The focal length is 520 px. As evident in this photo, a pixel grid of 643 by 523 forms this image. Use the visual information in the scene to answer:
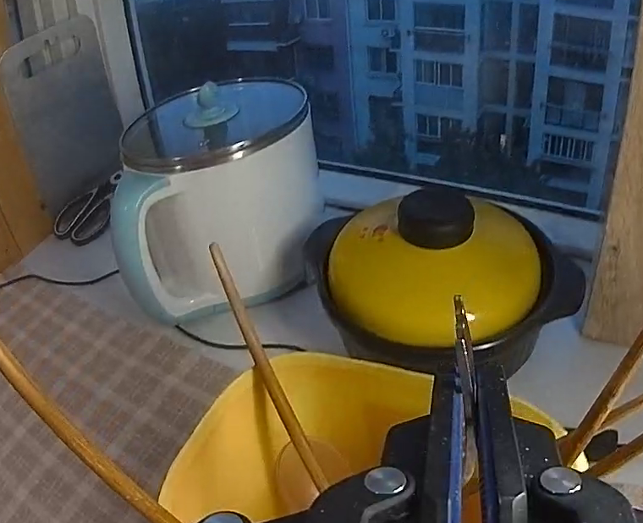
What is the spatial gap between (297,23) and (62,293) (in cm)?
37.4

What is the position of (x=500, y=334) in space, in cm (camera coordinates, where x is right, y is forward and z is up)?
(10.8, 30.3, -4.6)

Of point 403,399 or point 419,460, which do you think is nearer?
point 419,460

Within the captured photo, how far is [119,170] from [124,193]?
358 millimetres

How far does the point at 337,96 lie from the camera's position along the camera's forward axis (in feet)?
1.724

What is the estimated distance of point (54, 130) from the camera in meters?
0.595

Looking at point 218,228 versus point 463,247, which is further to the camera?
point 218,228

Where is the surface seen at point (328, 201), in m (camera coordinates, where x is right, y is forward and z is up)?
(0.007, 0.550, 0.062)

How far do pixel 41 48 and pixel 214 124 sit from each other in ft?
1.098

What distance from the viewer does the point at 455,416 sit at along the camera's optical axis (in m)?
0.096

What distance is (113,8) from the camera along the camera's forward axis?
0.590 m

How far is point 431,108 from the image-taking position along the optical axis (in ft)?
1.564

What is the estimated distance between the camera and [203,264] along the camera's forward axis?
0.418 meters

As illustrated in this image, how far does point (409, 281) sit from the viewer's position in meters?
0.316

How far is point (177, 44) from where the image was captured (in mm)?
603

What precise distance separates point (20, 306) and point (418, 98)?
478mm

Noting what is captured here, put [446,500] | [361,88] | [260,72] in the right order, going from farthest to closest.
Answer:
[260,72], [361,88], [446,500]

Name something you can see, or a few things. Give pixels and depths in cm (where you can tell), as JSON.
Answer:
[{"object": "thin gold fork", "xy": [461, 330]}, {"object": "tub", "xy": [201, 465], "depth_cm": 19.0}]
